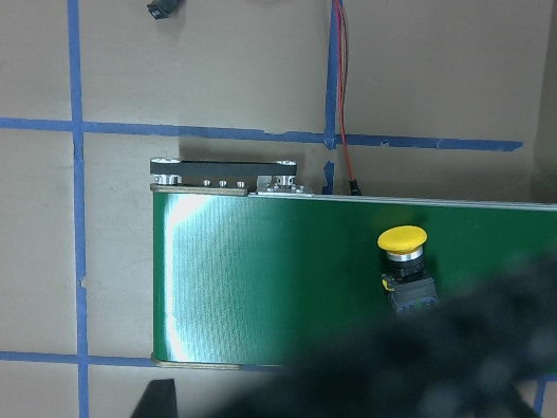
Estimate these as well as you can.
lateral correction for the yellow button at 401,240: right
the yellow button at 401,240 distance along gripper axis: 24.4 centimetres
